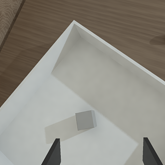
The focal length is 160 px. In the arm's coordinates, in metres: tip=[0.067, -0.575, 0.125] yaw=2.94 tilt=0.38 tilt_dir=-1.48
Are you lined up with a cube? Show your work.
Cube: pixel (86, 120)
Where the gripper would land: (112, 129)
Gap right in the image ≈ -0.046 m
Gap up in the image ≈ 0.019 m
Image right, in the arm's axes = (cos(yaw), sin(yaw)) = (cos(2.94), sin(2.94)) = (-0.980, 0.200)
Image up, in the arm's axes = (-sin(yaw), cos(yaw)) = (-0.200, -0.980)
Move = gap right · image right + gap up · image up = -0.046 · (-0.980, 0.200) + 0.019 · (-0.200, -0.980) = (0.041, -0.028) m
Target = tip + move = (0.067, -0.575) + (0.041, -0.028) = (0.108, -0.603) m
Distance to move = √(0.041² + (-0.028)²) = 0.050 m
Lined up (within 0.02 m)? 0.050 ≥ 0.02, so no
